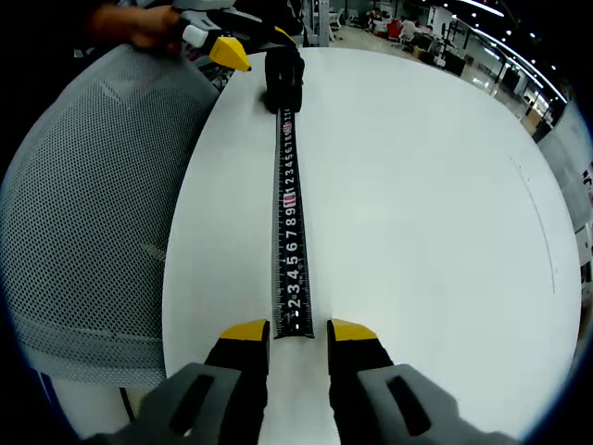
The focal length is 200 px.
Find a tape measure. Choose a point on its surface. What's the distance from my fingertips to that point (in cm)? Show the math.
Where the fingertips would meet: at (305, 319), depth ≈ 12.5 cm
Tape measure: at (293, 315), depth ≈ 12.0 cm
Forward = object depth − fingertip depth = 12.0 − 12.5 = -0.5 cm
Right of the fingertips ≈ -0.8 cm
Down from the fingertips ≈ -0.5 cm
Total distance = √(forward² + right² + down²) = √((-0.5)² + (-0.8)² + (-0.5)²) = 1.1 cm
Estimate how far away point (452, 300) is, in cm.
12.6
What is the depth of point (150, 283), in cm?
15.0
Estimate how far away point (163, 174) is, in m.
0.196
